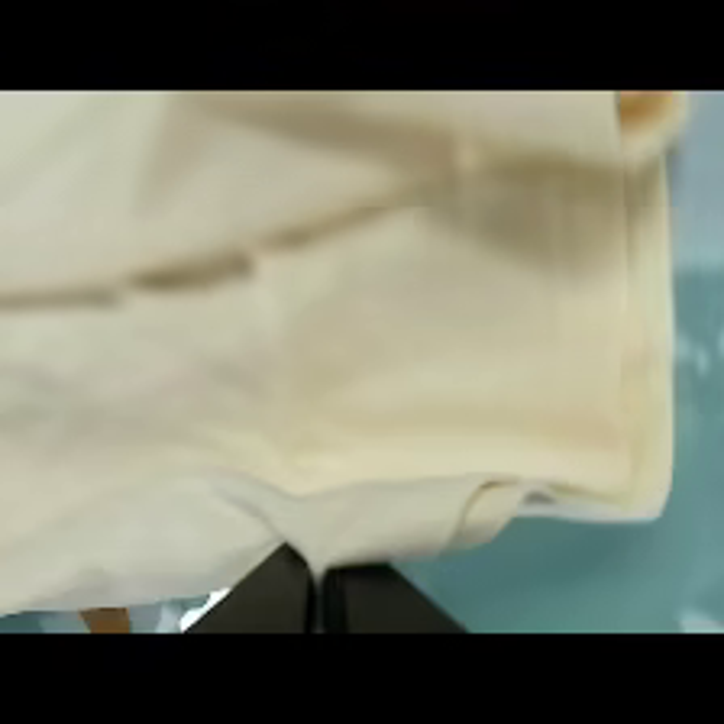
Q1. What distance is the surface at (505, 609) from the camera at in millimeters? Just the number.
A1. 248

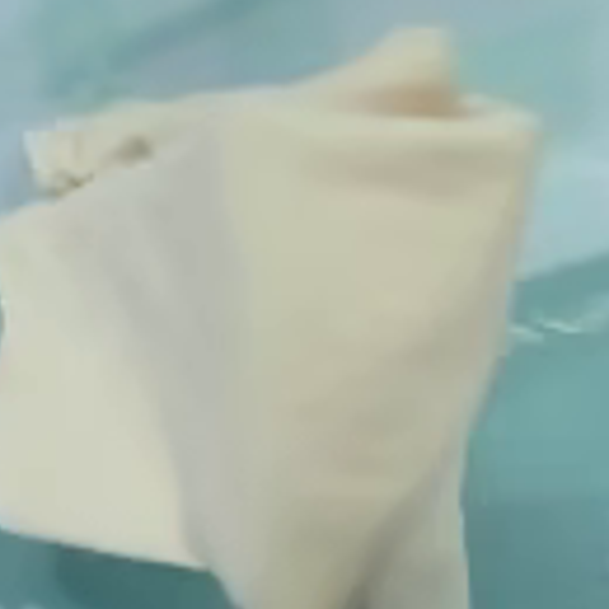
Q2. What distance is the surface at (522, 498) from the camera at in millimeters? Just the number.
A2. 353

